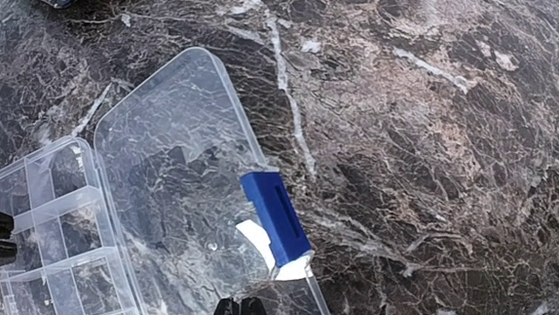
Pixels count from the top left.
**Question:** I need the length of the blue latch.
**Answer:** close to 2.8 centimeters

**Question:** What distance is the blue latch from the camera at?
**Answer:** 9.6 centimeters.

